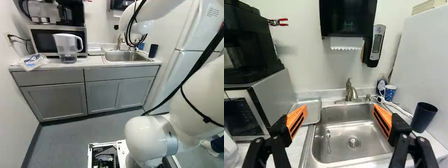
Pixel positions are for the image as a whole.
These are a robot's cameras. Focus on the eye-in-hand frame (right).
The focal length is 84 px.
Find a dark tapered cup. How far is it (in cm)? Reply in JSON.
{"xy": [423, 117], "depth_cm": 43.6}
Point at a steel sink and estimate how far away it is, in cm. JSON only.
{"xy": [344, 140], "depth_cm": 67.0}
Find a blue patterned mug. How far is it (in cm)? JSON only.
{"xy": [389, 93], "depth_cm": 72.4}
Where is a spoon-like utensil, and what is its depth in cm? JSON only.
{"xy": [328, 141], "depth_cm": 65.5}
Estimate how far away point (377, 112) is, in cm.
15.7
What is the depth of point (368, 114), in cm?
79.7
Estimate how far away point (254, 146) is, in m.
0.09
